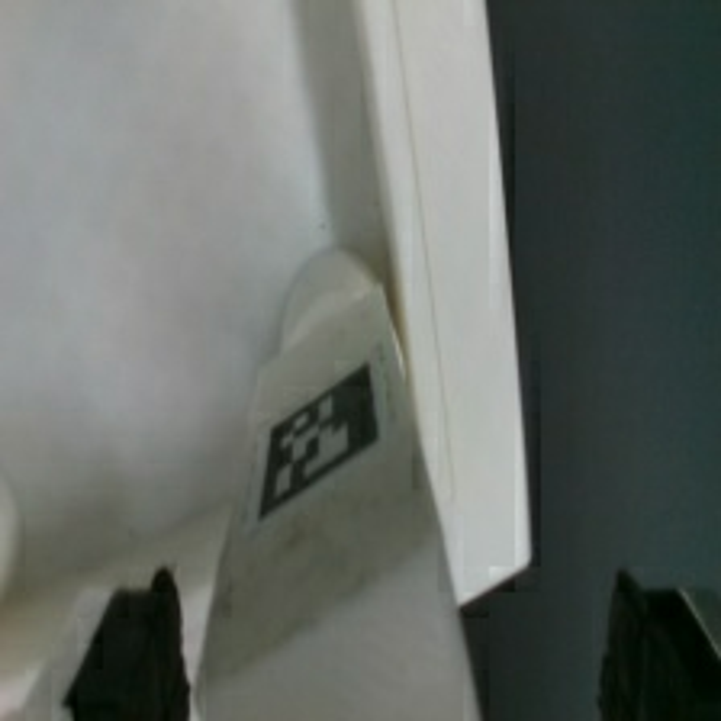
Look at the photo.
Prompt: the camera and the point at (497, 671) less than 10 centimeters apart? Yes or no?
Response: No.

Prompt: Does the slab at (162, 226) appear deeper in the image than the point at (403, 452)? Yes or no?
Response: Yes.

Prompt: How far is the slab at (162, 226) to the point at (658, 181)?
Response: Roughly 153 millimeters.

